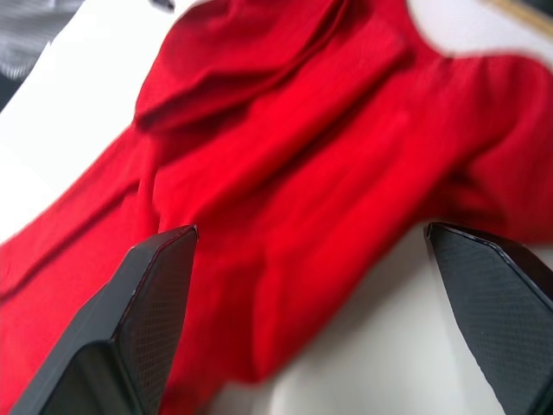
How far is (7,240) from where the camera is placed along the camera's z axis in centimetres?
22.7

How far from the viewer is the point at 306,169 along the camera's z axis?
111mm

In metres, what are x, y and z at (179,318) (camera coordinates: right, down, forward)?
(-0.024, 0.028, 0.085)

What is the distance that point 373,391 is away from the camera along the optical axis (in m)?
0.096

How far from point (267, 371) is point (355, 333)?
0.091 ft

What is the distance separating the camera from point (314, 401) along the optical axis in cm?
10.1

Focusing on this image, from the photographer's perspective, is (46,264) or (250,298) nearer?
(250,298)

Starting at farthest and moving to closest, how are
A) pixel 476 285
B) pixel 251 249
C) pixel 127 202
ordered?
pixel 127 202, pixel 251 249, pixel 476 285

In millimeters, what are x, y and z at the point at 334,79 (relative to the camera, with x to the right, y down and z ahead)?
(20, -44, 116)

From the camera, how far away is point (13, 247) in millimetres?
193

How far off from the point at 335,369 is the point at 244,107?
100 mm

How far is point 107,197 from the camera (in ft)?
0.555

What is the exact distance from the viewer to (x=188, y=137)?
14.2 cm

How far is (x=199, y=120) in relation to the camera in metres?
0.141

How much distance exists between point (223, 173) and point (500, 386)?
0.317 ft

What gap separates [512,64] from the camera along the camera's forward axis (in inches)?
3.27

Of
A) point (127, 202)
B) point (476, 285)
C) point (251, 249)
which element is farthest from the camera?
point (127, 202)

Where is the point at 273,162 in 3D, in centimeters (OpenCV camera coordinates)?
(-0.1, -1.5, 11.4)

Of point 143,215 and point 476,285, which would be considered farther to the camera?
point 143,215

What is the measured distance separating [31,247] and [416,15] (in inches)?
8.44

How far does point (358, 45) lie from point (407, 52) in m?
0.019

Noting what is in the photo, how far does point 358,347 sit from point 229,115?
98 mm

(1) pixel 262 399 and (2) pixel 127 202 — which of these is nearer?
(1) pixel 262 399
